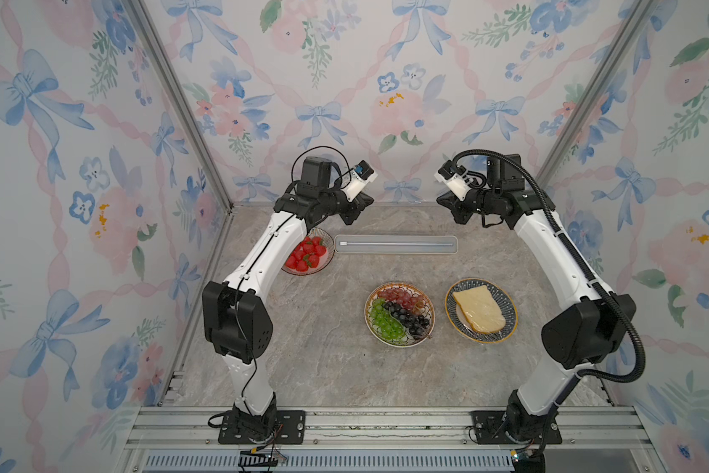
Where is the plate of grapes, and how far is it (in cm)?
(397, 314), 89.6 cm
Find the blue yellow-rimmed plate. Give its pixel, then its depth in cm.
(479, 308), 91.7 cm
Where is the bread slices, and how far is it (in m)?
(484, 314), 0.903 m
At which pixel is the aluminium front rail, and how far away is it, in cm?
(396, 442), 74.8 cm
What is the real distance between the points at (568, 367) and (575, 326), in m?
0.102
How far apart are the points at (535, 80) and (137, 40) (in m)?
1.066
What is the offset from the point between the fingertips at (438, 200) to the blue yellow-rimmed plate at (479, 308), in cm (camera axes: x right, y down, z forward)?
14.1, 30.6, 8.4
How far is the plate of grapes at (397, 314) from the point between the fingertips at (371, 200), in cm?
33.4
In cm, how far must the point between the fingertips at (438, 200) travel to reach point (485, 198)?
16.0
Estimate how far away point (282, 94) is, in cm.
94.3
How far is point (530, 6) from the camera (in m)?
0.772
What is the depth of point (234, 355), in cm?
53.4
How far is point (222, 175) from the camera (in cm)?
115.6
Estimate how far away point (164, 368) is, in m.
0.889
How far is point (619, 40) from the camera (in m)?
0.798
